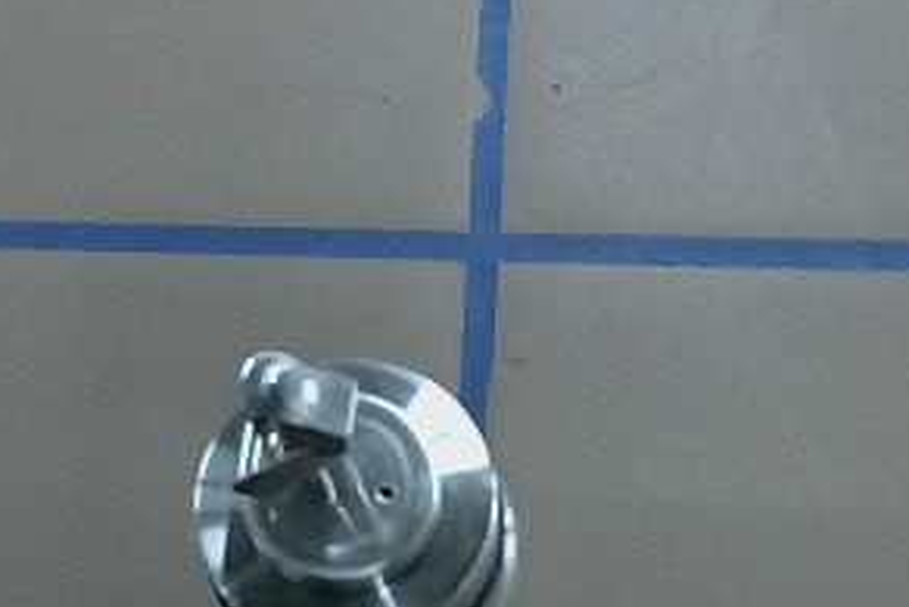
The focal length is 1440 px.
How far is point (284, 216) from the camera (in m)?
0.451
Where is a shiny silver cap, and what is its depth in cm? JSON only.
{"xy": [347, 499], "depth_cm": 23.2}
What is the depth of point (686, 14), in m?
0.467
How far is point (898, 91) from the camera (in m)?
0.450
